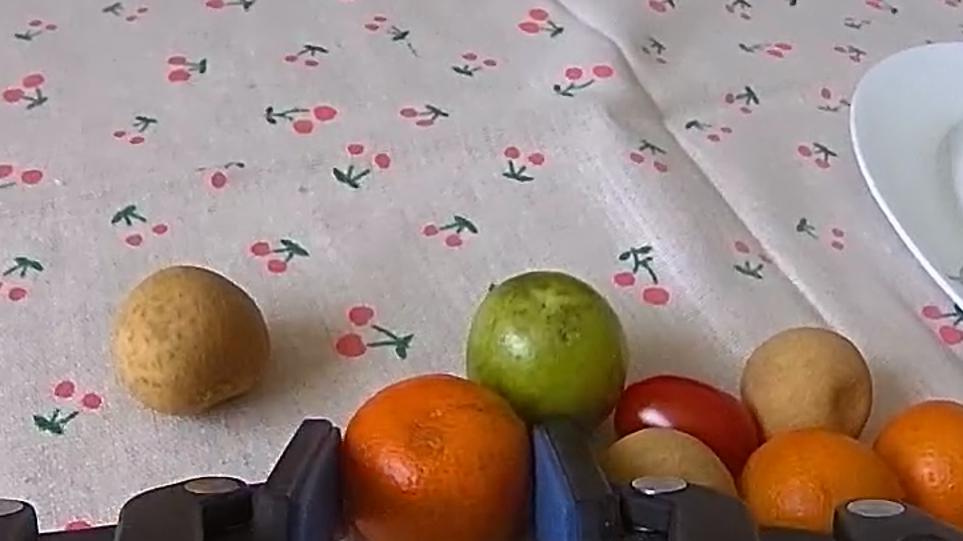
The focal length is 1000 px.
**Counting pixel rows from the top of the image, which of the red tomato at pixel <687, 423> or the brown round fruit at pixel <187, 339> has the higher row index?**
the red tomato

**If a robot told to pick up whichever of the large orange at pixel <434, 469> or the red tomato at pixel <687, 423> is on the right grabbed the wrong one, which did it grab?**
the large orange

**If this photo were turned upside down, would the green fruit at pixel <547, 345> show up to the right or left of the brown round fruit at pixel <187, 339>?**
left

